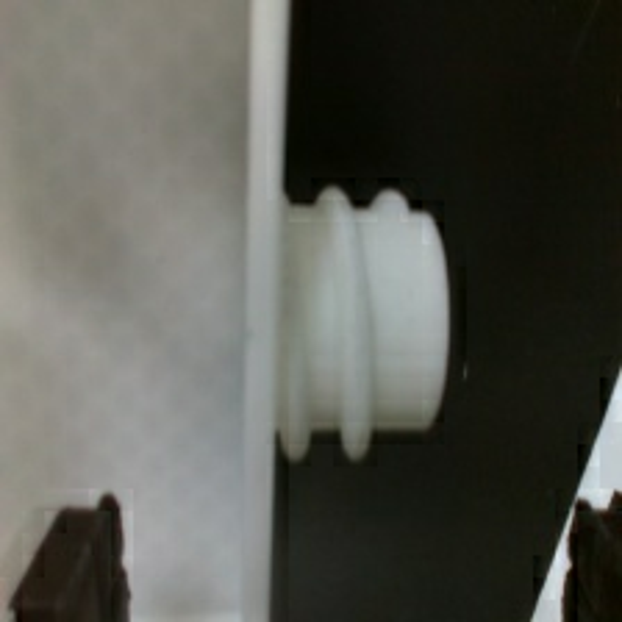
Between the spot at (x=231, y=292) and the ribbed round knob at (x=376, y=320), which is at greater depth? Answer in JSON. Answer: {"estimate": "spot at (x=231, y=292)"}
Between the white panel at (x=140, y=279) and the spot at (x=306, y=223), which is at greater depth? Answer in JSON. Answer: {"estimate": "white panel at (x=140, y=279)"}
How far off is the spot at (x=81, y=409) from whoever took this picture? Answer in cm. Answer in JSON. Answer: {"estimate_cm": 9.9}
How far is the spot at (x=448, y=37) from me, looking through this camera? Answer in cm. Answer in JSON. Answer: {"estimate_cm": 9.4}
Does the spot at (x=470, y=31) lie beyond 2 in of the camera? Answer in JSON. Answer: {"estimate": true}
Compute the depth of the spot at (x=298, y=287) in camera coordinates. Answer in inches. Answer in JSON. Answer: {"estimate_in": 2.6}
